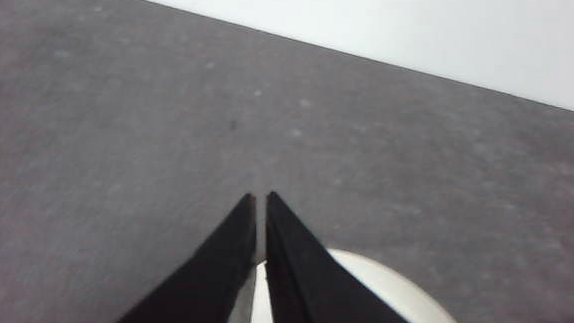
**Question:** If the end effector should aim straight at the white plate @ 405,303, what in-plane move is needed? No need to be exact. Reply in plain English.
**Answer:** Roughly 0.11 m right and 0.20 m down.

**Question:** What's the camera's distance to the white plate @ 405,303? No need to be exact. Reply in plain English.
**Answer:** Maybe 0.35 m.

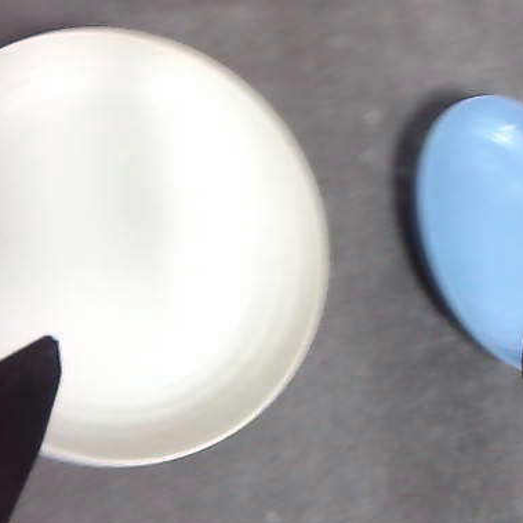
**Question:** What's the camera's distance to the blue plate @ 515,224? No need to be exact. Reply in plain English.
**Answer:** Maybe 0.47 m.

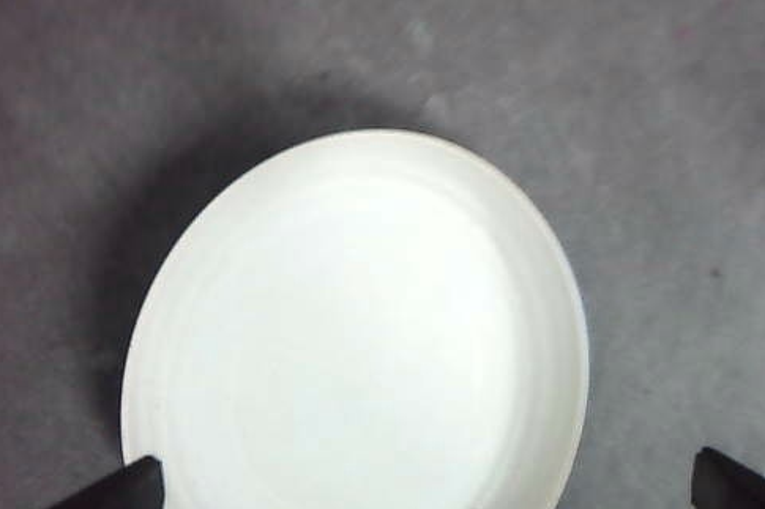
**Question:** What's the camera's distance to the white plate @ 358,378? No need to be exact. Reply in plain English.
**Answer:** Maybe 0.30 m.

